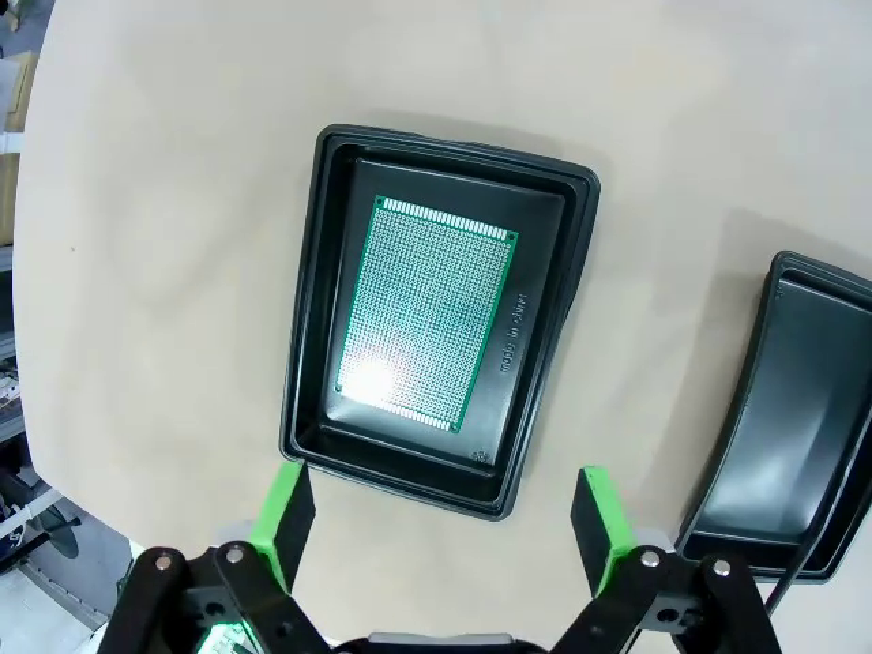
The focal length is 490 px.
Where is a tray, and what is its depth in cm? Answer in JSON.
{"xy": [450, 448], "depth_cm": 28.4}
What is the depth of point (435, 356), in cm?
27.2
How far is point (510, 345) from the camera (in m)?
0.261
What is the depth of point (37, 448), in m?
0.391
